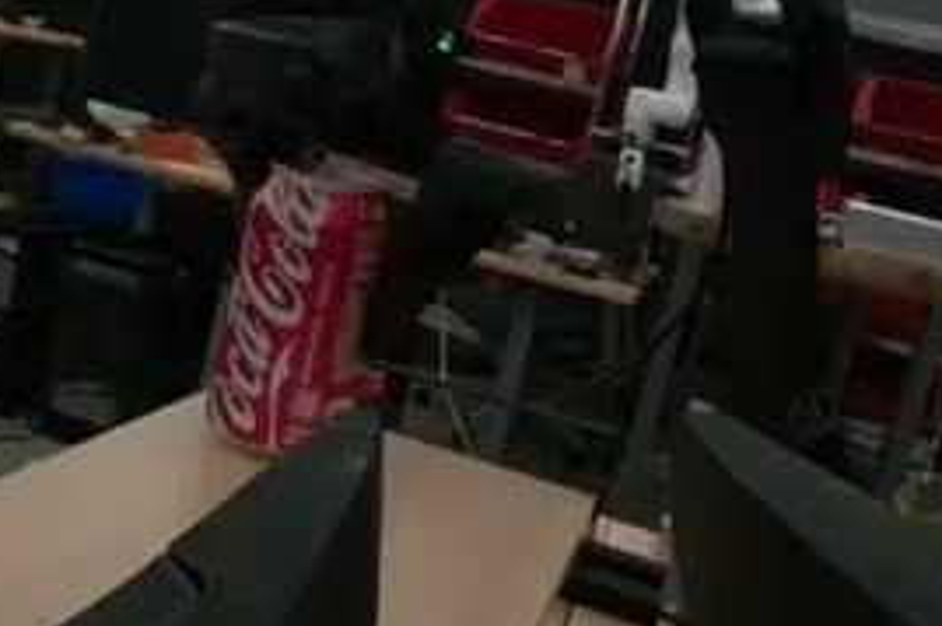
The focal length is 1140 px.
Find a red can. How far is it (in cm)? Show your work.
Pixel: (288, 379)
Opposite edges: (230, 299), (357, 328)
Span in pixels = √((357 − 230)² + (328 − 299)²) = 130 px
Physical span ≈ 5.4 cm
Depth = focal length × physical span ÷ span in pixels = 1140 × 5.4 ÷ 130 = 47.4 cm
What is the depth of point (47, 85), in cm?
387.2
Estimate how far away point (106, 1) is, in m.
3.86
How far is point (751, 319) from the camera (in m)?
0.69
